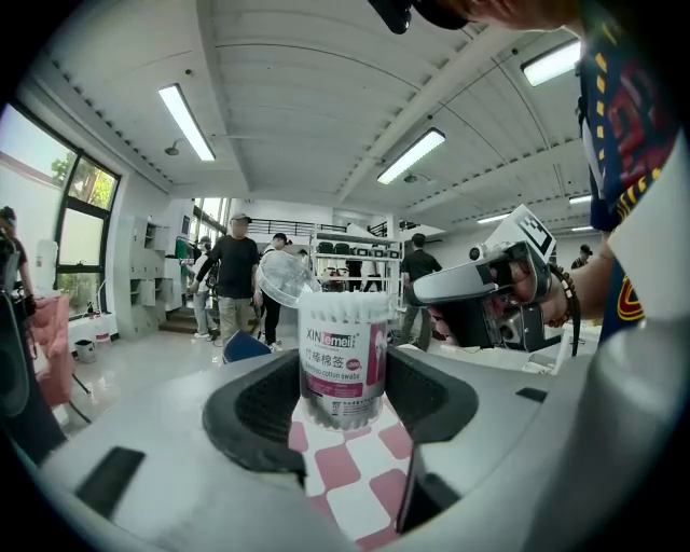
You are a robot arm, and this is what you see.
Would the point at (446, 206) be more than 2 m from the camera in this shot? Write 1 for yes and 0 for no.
1

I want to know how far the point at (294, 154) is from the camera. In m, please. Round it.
approx. 2.2 m

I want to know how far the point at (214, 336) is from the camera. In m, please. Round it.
approx. 2.2 m

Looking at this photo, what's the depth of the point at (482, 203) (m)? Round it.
approx. 3.1 m

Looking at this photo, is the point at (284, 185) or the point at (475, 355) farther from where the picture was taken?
the point at (284, 185)

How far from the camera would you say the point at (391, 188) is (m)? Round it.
approx. 3.1 m

